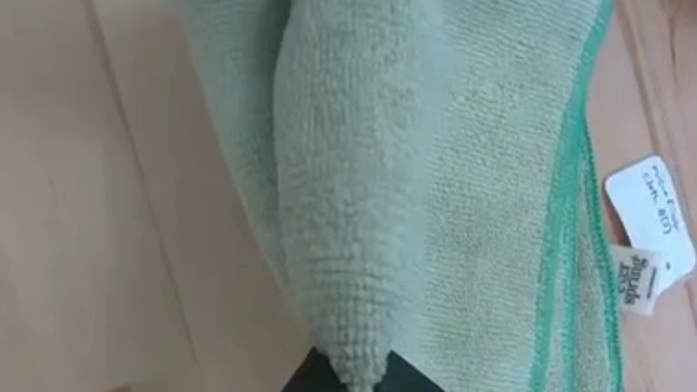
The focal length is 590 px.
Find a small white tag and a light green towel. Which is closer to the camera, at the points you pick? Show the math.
Small white tag: pixel (635, 260), depth ≈ 22.6 cm
Light green towel: pixel (398, 39), depth ≈ 11.3 cm
Comparison: 11.3 < 22.6
Answer: light green towel
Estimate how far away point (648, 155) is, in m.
0.237
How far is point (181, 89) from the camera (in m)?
0.180
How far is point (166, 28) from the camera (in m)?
0.179
